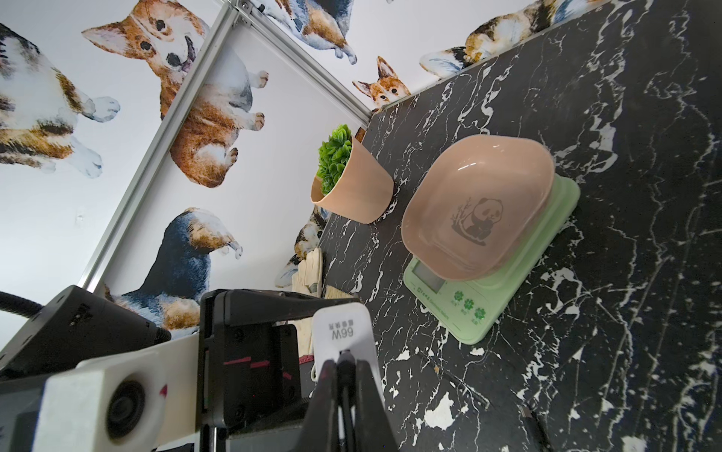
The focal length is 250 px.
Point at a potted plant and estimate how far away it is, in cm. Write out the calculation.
Pixel: (352, 189)
Edges: (318, 151), (377, 218)
Size in the image = sqrt((377 - 318)^2 + (218 - 151)^2) = 89 px
Actual size: about 16.3 cm
Depth = focal length * actual size / size in the image = 250 * 16.3 / 89 = 45.8 cm
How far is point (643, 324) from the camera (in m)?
0.183
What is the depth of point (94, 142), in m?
0.515
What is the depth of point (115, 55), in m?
0.517
